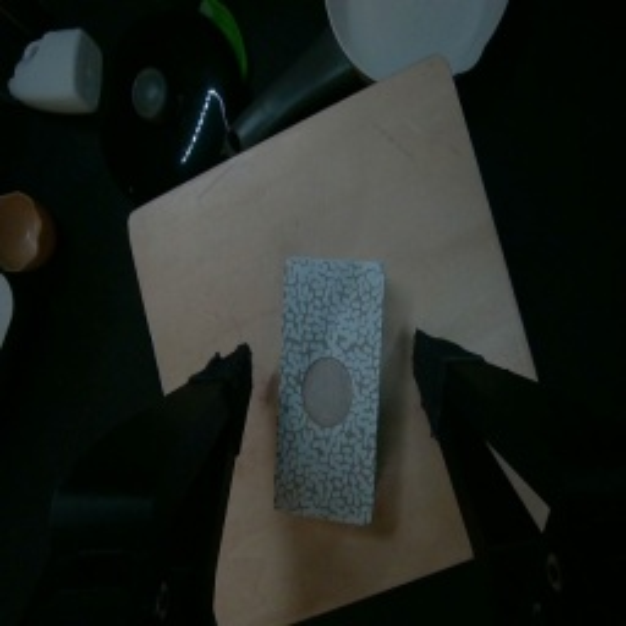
the speckled grey block at (331, 421) depth (from camera) (mm):
127
the surface at (189, 108) depth (mm):
279
nearer the camera, the surface at (551, 301) or the surface at (64, 191):
surface at (551, 301)
the surface at (128, 282) depth (from camera) (mm):
300
